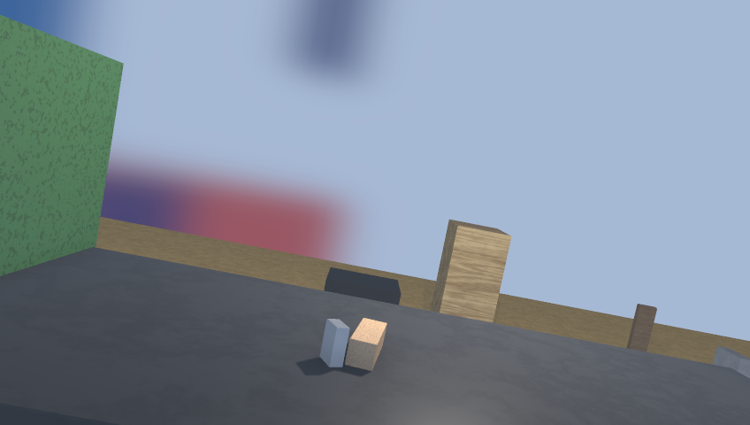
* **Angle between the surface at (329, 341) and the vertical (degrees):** 1
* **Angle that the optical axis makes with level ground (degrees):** 5
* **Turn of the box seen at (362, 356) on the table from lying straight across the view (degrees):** 82
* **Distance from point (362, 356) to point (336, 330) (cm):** 6.0
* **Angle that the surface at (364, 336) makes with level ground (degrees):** 1
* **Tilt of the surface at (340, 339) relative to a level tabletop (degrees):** 90
